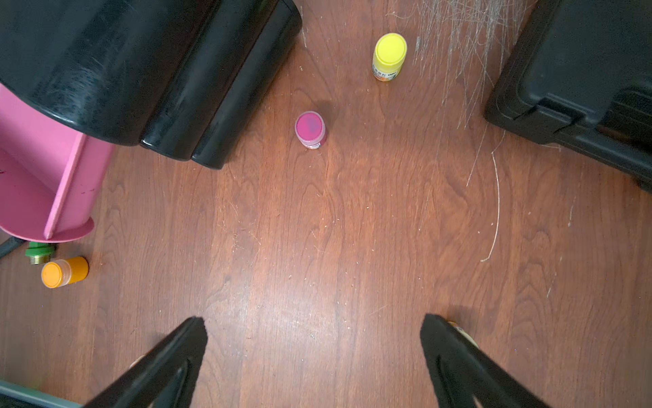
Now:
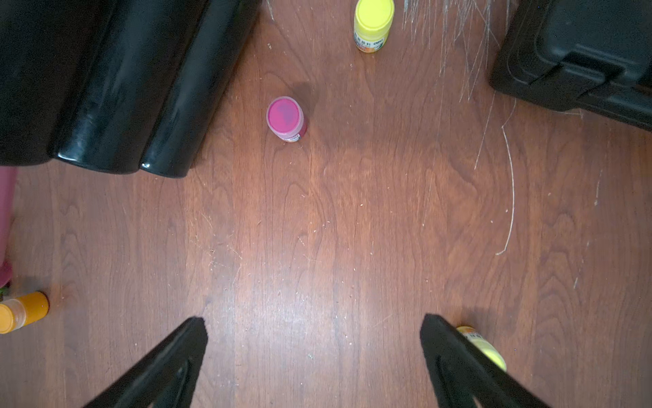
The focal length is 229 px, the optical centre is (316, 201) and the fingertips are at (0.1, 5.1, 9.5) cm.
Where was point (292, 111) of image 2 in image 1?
[317, 123]
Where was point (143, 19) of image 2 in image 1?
[215, 45]
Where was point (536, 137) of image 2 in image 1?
[520, 164]
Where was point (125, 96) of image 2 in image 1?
[191, 102]
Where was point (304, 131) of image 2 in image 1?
[324, 140]
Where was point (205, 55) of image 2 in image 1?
[250, 73]
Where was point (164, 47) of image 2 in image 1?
[225, 67]
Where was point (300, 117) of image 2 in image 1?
[322, 129]
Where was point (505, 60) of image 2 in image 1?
[495, 98]
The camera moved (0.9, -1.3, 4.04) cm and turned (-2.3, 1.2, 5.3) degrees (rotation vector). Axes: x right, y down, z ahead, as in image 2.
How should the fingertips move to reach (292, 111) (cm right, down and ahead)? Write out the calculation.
Match in image 1: (317, 123)
Lens distortion: small
Without the rotation = (317, 123) rotated by (2.3, -1.2, -5.3) degrees = (304, 113)
Parallax in x = 304 - 292 = 12 px
Pixels from centre = 304 - 316 = -12 px
Depth = (focal length * move right - pixels from centre * move ahead) / parallax = (229 * 0.9 - (-12) * 4.04) / 12 = (206.1 - (-48.48)) / 12 = 254.58 / 12 = 21.2 cm
Right of the camera ≈ -2.2 cm
Down from the camera ≈ -7.8 cm
Offset = (right, down, depth) - fingertips = (-2.2, -7.8, 21.2) - (0.1, 5.1, 9.5) = (-2.3, -12.9, 11.7) cm
Would closing now pinch that exact spot? no
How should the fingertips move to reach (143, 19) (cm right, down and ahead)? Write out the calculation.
Match in image 1: (215, 45)
Lens distortion: small
Without the rotation = (215, 45) rotated by (2.3, -1.2, -5.3) degrees = (191, 40)
Parallax in x = 191 - 143 = 48 px
Pixels from centre = 191 - 316 = -125 px
Depth = (focal length * move right - pixels from centre * move ahead) / parallax = (229 * 0.9 - (-125) * 4.04) / 48 = (206.1 - (-505)) / 48 = 711.1 / 48 = 14.8 cm
Right of the camera ≈ -11.2 cm
Down from the camera ≈ -11.0 cm
Offset = (right, down, depth) - fingertips = (-11.2, -11.0, 14.8) - (0.1, 5.1, 9.5) = (-11.3, -16.1, 5.3) cm
Would closing now pinch that exact spot? no
